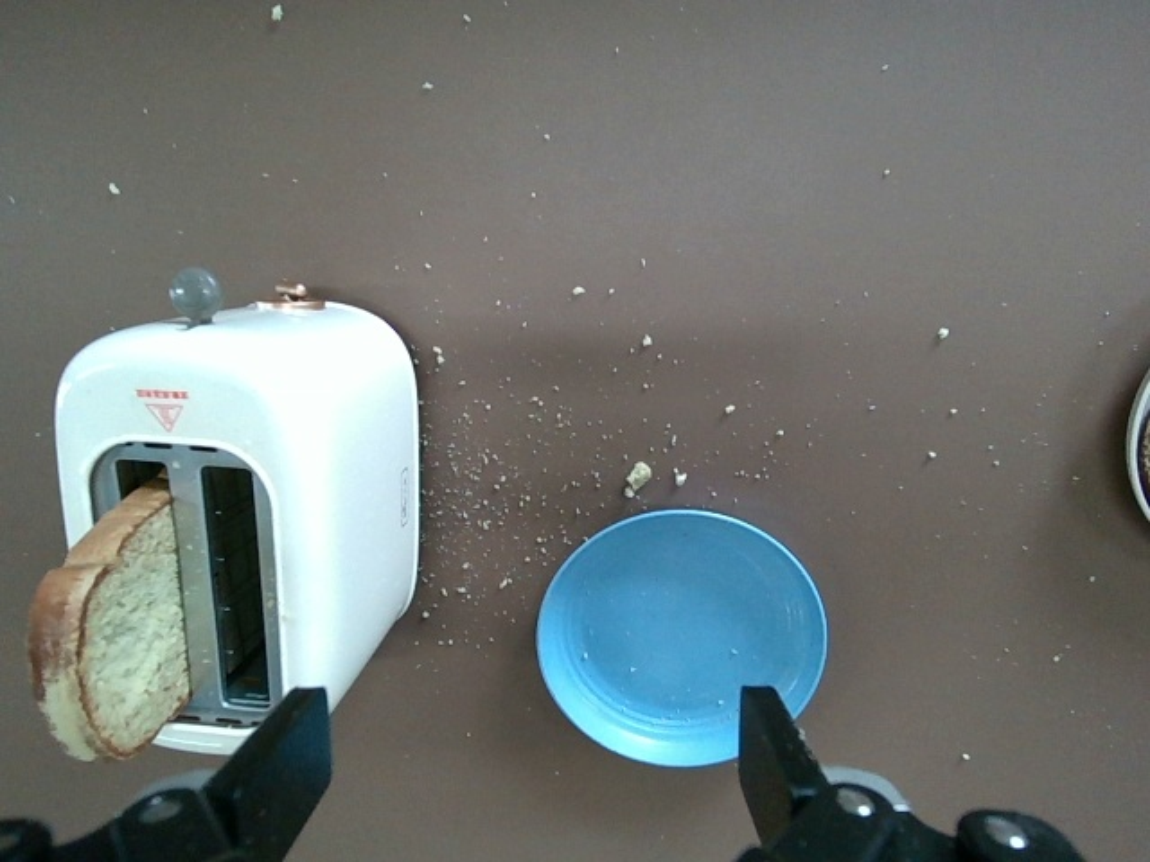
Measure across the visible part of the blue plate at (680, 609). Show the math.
True span ≈ 19.7 cm
Opposite edges: (566, 713), (794, 557)
Span in pixels = sqrt((794 - 566)^2 + (713 - 557)^2) = 276 px
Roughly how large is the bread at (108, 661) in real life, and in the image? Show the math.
True span ≈ 10.1 cm
Opposite edges: (95, 525), (118, 758)
Span in pixels = sqrt((118 - 95)^2 + (758 - 525)^2) = 234 px
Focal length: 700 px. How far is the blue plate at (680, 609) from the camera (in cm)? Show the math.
Depth = focal length * true span / span in pixels = 700 * 19.7 / 276 = 50.0 cm
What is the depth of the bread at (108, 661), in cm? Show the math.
Depth = focal length * true span / span in pixels = 700 * 10.1 / 234 = 30.2 cm
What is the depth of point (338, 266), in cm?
45.0
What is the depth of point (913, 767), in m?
0.52
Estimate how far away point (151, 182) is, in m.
0.44
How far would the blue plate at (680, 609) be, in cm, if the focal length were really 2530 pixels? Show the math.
Depth = focal length * true span / span in pixels = 2530 * 19.7 / 276 = 180.6 cm
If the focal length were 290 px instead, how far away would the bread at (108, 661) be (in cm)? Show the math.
Depth = focal length * true span / span in pixels = 290 * 10.1 / 234 = 12.5 cm
